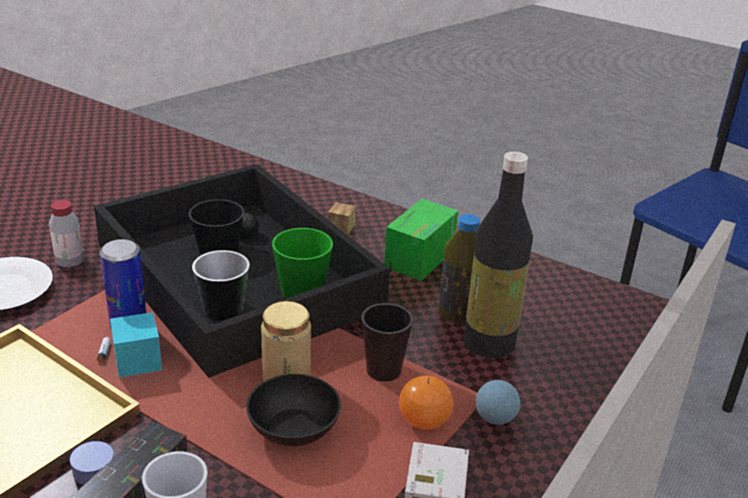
Estimate how far the cup @ 216,217 lies from the ball @ 498,402 in the physical scene.
(A) 0.32 m
(B) 0.60 m
-> (B)
Report the depth value at the ball @ 498,402.
(A) 1.13 m
(B) 0.68 m
(C) 0.42 m
-> (A)
is the camera less than 2.1 m away from the bottle @ 500,267
(A) No
(B) Yes
-> (B)
How far does the cup @ 216,217 lie from the point of view of this shot?
(A) 2.51 m
(B) 0.87 m
(C) 0.51 m
(D) 1.48 m
-> (D)
